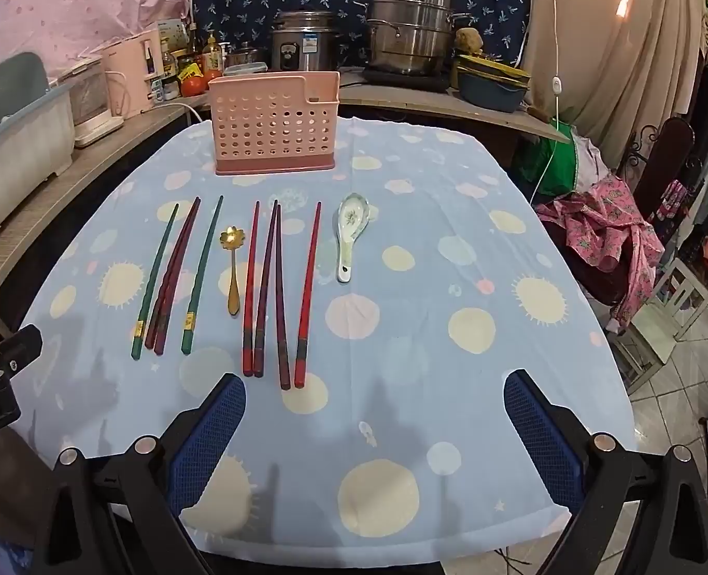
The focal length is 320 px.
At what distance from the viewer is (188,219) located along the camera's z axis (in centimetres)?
36.0

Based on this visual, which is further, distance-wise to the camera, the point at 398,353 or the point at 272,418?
the point at 398,353

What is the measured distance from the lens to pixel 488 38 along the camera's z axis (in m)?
0.893

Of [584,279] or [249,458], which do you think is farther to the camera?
[584,279]

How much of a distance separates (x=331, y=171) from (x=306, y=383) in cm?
33.0

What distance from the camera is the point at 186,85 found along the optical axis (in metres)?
0.802

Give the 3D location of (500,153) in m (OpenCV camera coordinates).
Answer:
(0.468, -0.437, 0.895)

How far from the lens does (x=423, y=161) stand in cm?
50.8

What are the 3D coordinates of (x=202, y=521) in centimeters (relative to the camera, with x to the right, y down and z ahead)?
(-10.2, 15.1, 15.0)

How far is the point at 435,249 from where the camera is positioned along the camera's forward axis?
341 millimetres

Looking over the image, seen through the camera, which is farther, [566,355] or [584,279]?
[584,279]

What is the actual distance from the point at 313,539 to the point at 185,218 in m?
0.375

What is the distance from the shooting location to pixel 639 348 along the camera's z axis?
1.002 m

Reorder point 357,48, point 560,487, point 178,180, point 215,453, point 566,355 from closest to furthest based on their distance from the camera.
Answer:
point 560,487 → point 215,453 → point 566,355 → point 178,180 → point 357,48

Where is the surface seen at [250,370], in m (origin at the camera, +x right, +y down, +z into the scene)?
(-0.079, 0.063, 0.230)

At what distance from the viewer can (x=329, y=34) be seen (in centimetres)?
85.5

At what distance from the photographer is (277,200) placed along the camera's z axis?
0.393m

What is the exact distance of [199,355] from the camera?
0.783 feet

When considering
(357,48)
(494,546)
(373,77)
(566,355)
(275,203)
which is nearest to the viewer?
(494,546)

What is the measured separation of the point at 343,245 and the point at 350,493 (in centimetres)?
23.8

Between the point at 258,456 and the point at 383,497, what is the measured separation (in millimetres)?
86

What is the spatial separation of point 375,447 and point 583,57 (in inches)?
58.44

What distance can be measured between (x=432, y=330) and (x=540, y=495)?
0.166m
